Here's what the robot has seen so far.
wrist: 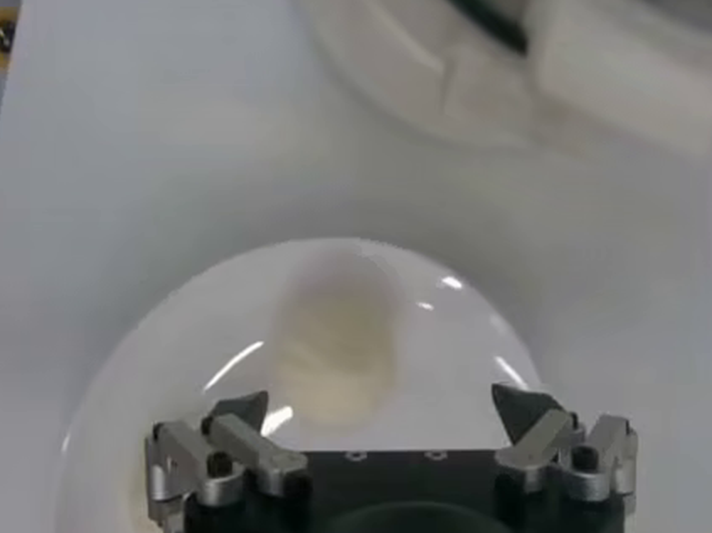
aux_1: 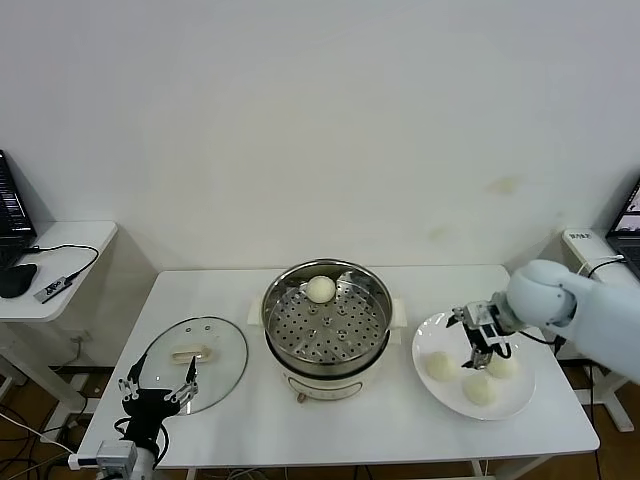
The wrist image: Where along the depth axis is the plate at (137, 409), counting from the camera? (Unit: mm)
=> 313mm
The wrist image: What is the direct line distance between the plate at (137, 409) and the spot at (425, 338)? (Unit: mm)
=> 180mm
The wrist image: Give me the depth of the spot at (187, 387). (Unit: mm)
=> 325mm
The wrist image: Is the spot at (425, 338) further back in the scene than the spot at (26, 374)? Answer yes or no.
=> yes
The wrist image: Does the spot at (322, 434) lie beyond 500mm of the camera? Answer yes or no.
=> no
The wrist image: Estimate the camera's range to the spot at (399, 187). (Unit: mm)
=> 373mm
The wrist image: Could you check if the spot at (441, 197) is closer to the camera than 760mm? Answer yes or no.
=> yes
